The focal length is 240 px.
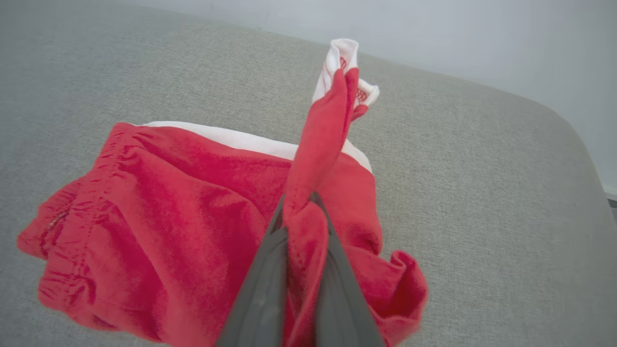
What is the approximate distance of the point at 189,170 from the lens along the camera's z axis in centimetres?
16.5

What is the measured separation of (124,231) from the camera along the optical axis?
13.3 centimetres

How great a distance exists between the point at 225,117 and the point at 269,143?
0.05 meters

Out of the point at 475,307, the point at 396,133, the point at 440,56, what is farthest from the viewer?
the point at 440,56

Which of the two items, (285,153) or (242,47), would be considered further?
(242,47)

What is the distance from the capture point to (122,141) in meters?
0.15

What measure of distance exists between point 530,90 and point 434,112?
1.056ft

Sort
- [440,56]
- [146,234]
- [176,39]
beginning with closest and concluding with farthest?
[146,234], [176,39], [440,56]

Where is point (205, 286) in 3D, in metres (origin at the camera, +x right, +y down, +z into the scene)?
(-0.058, 0.053, 0.130)

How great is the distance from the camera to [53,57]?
22.9 cm

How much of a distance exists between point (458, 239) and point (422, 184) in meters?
0.05

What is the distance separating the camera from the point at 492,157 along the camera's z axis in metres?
0.24

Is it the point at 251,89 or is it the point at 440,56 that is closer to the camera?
the point at 251,89

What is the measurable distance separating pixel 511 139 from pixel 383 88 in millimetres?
157

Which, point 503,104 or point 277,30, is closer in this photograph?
point 503,104

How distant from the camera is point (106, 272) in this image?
0.12 m

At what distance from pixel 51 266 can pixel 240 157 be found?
4.89 inches

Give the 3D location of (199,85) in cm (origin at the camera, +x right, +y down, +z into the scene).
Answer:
(-11.0, -10.6, 23.3)

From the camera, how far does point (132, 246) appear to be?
0.13 m

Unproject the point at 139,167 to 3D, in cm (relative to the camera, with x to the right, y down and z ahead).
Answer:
(-10.8, -1.5, 14.8)

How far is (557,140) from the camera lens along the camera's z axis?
28.0cm

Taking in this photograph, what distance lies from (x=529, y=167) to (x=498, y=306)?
6.30 inches

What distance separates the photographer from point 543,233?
21.2 cm
